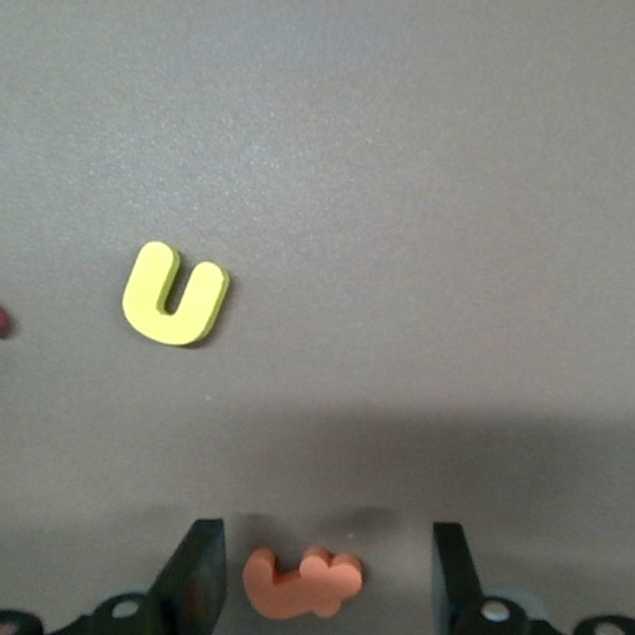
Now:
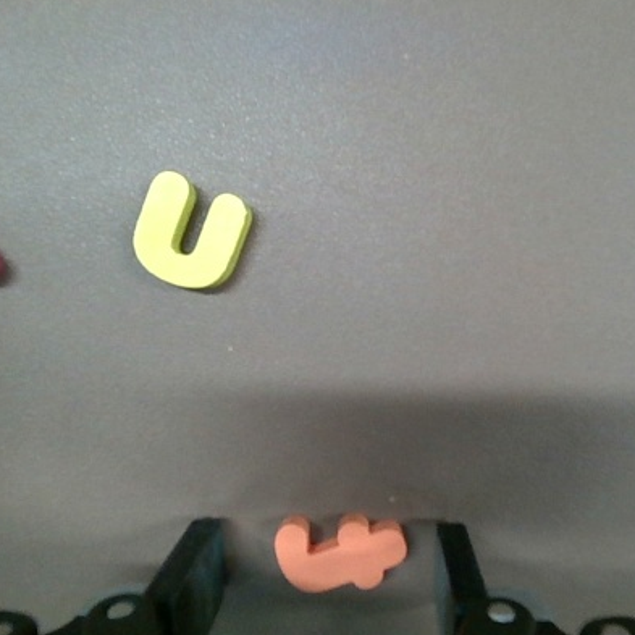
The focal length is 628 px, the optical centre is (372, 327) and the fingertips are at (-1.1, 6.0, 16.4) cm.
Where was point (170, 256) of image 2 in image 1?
[155, 316]
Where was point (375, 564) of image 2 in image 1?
[335, 595]
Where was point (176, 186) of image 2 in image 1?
[162, 255]
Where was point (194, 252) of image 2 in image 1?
[177, 312]
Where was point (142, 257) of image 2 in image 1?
[130, 317]
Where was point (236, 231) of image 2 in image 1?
[214, 295]
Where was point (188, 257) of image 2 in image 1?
[171, 317]
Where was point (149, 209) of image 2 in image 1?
[137, 275]
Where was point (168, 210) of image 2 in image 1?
[154, 276]
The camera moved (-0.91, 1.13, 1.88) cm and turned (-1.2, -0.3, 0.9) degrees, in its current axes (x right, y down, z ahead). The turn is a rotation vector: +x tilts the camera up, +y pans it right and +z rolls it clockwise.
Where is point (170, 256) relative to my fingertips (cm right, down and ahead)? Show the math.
Same point in image 1: (155, 316)
Lens distortion: small
Corrected for the turn = (155, 316) rotated by (1.2, 0.3, -0.9) degrees = (158, 306)
Disparity in y = 306 - 256 = 50 px
Pixels from centre = 306 - 327 = -21 px
Depth = (focal length × move down - pixels from centre × move ahead) / disparity = (628 × 1.13 - (-21) × 1.88) / 50 = (709.64 - (-39.48)) / 50 = 749.12 / 50 = 15.0 cm
Right of the camera = (x - centre x) × depth / focal length = (170 - 372) × 15.0 / 628 = -4.8 cm
Down from the camera = (y - centre y) × depth / focal length = (256 - 327) × 15.0 / 628 = -1.7 cm
Offset = (right, down, depth) - fingertips = (-4.8, -1.7, 15.0) - (-1.1, 6.0, 16.4) = (-3.7, -7.7, -1.4) cm
Between the fingers? no
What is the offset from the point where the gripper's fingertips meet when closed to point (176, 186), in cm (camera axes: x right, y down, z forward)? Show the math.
Same point in image 1: (162, 255)
Lens distortion: small
Corrected for the turn = (162, 255) rotated by (1.2, 0.3, -0.9) degrees = (164, 245)
Disparity in y = 245 - 186 = 59 px
Pixels from centre = 245 - 327 = -82 px
Depth = (focal length × move down - pixels from centre × move ahead) / disparity = (628 × 1.13 - (-82) × 1.88) / 59 = (709.64 - (-154.16)) / 59 = 863.8 / 59 = 14.6 cm
Right of the camera = (x - centre x) × depth / focal length = (176 - 372) × 14.6 / 628 = -4.6 cm
Down from the camera = (y - centre y) × depth / focal length = (186 - 327) × 14.6 / 628 = -3.3 cm
Offset = (right, down, depth) - fingertips = (-4.6, -3.3, 14.6) - (-1.1, 6.0, 16.4) = (-3.5, -9.3, -1.8) cm
Between the fingers? no
